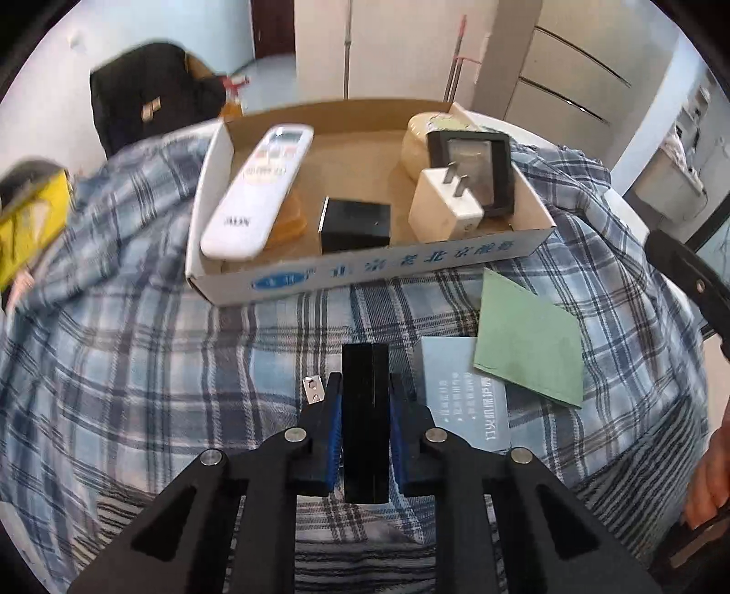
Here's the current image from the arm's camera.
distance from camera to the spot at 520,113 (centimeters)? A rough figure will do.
Roughly 78 cm.
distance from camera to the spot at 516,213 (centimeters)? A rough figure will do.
Roughly 20 cm.
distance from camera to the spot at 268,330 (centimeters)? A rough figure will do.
Roughly 16 cm.
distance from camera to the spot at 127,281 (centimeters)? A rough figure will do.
Roughly 16 cm.
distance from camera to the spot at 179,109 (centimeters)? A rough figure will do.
Roughly 76 cm.
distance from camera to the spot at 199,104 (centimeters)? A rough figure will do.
Roughly 81 cm.
